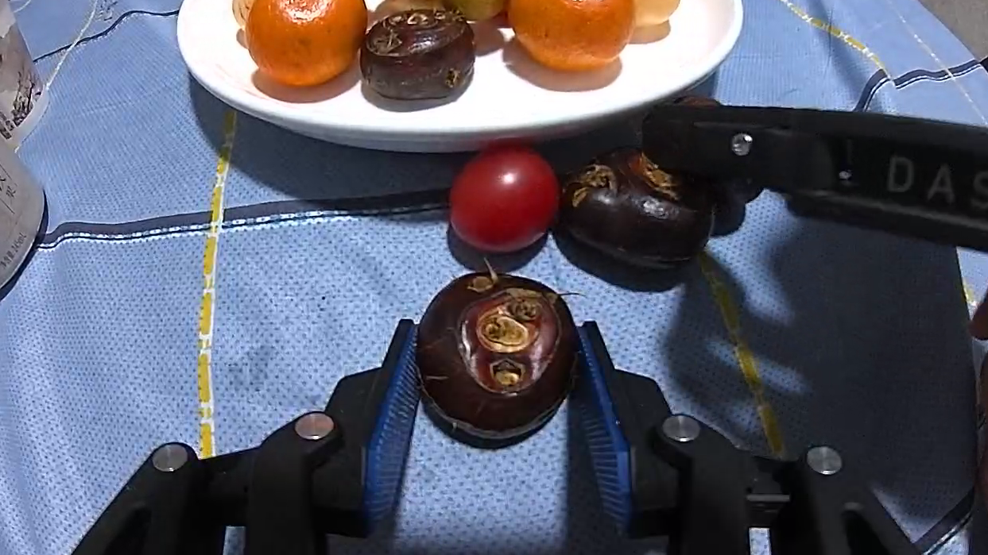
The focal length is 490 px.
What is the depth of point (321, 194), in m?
0.155
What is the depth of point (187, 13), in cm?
16.6
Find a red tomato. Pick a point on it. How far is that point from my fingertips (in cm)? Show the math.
Where the fingertips would meet: pixel (494, 343), depth ≈ 13.1 cm
Red tomato: pixel (505, 199), depth ≈ 12.8 cm
Ahead = object depth − fingertip depth = 12.8 − 13.1 = -0.3 cm
Right of the fingertips ≈ 0.3 cm
Down from the fingertips ≈ -3.9 cm
Total distance = √(ahead² + right² + down²) = √((-0.3)² + 0.3² + (-3.9)²) = 3.9 cm
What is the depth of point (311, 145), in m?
0.167
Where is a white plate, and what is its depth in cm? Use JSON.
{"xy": [513, 95], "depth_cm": 17.4}
